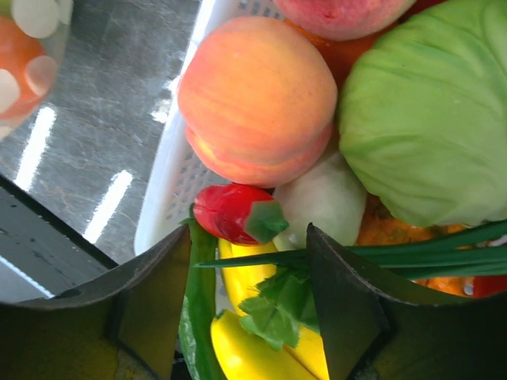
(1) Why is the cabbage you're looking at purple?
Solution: It's not purple, it's light green.
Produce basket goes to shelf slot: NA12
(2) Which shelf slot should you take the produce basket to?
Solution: The produce basket should go to shelf slot NA12.
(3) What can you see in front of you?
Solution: I see a white plastic basket filled with fruit and vegetables, including a peach, a cabbage and some yellow and red items, with my dark gripper fingers reaching over it.
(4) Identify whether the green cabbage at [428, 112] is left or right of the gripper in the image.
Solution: Right.
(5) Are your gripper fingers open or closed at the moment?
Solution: My gripper fingers are open.
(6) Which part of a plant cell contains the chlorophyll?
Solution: The chloroplasts
